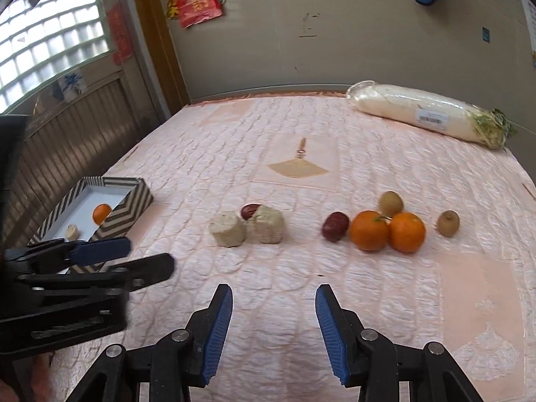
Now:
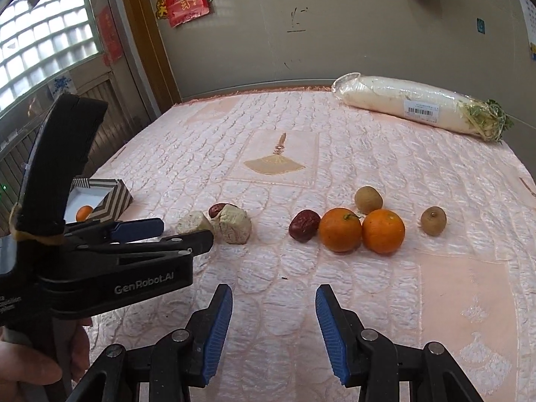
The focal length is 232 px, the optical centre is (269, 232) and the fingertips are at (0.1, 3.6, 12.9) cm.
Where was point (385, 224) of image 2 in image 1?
[409, 225]
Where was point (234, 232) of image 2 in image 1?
[270, 232]
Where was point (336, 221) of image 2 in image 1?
[366, 223]
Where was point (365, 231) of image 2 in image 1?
[391, 232]
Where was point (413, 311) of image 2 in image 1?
[435, 303]
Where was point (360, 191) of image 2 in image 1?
[384, 195]
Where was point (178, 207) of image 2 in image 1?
[205, 207]
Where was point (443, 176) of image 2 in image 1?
[454, 182]
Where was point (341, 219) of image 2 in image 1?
[371, 221]
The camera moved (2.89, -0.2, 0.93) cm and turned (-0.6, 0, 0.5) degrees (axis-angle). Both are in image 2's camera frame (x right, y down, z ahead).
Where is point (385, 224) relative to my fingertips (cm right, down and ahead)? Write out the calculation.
Match in image 1: (409, 225)
Lens distortion: too large to triangulate
Depth by eye ≈ 15.1 cm
Right of the camera ≈ 8.3 cm
Down from the camera ≈ -0.6 cm
Offset = (right, down, depth) - fingertips = (8.3, -0.6, 15.1) - (0.1, 3.6, 12.9) = (8.2, -4.2, 2.2) cm
Would closing now pinch that exact spot? no
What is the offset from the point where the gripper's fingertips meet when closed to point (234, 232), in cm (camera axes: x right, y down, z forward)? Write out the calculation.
Match in image 1: (270, 232)
Lens distortion: small
With the camera's turn undone = (270, 232) rotated by (0.6, 0, -0.5) degrees = (270, 230)
Shift in x = 270 - 234 = 36 px
Pixels from centre = 270 - 269 = 1 px
Depth = (focal length × move right - pixels from centre × move ahead) / shift = (232 × 2.89 - 1 × 0.93) / 36 = (670.48 - 0.93) / 36 = 669.55 / 36 = 18.6 cm
Right of the camera = (x - centre x) × depth / focal length = (234 - 269) × 18.6 / 232 = -2.8 cm
Down from the camera = (y - centre y) × depth / focal length = (232 - 232) × 18.6 / 232 = 0.0 cm
Offset = (right, down, depth) - fingertips = (-2.8, 0.0, 18.6) - (0.1, 3.6, 12.9) = (-2.9, -3.6, 5.7) cm
Would closing now pinch that exact spot? no
